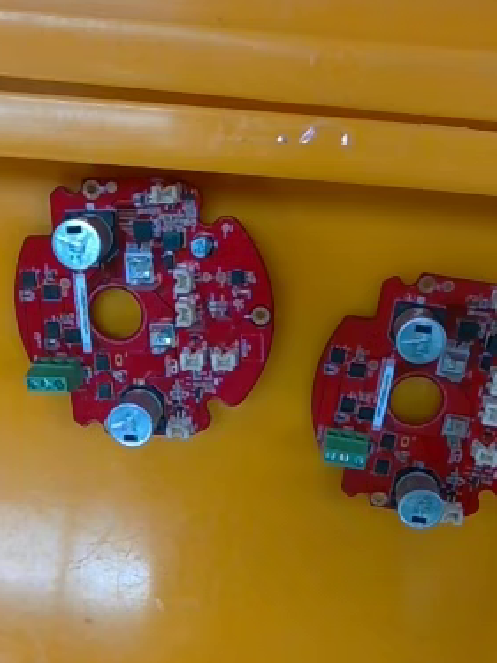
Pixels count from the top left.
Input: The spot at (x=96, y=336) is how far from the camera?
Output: 24.3 cm
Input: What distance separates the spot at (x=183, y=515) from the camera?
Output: 27.4 cm
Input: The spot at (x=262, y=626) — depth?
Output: 29.3 cm
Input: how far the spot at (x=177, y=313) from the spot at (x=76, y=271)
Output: 3.8 cm
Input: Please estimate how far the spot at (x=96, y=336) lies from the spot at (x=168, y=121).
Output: 9.8 cm
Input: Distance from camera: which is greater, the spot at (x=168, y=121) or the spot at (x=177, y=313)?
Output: The spot at (x=177, y=313)
